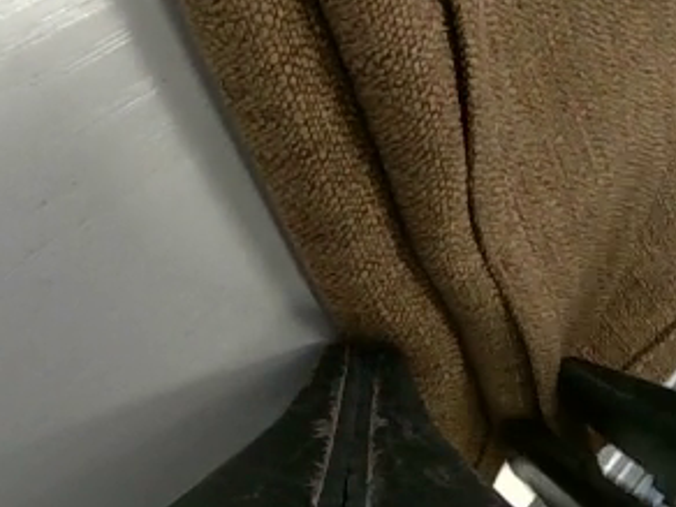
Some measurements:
(1) What's the camera depth reading for the surface at (434, 399)? Report lengths in mm. Answer in JSON.
Solution: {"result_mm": 151}
(2) From this vantage point, how far off is the surface at (281, 297)? Report lengths in mm. Answer in JSON.
Solution: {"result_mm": 133}
(3) From this vantage point, how far off is the surface at (202, 447)? Report lengths in mm. Answer in JSON.
Solution: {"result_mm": 133}
(4) Estimate depth: the surface at (489, 77). Report lengths in mm. Answer in JSON.
Solution: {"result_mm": 121}
(5) The surface at (202, 424) and the surface at (410, 107): which is further from the camera? Answer in JSON.
Solution: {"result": "surface at (202, 424)"}
(6) Tell me the distance from the camera to the surface at (461, 237). Report lengths in mm. Answer in JSON.
Solution: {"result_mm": 129}
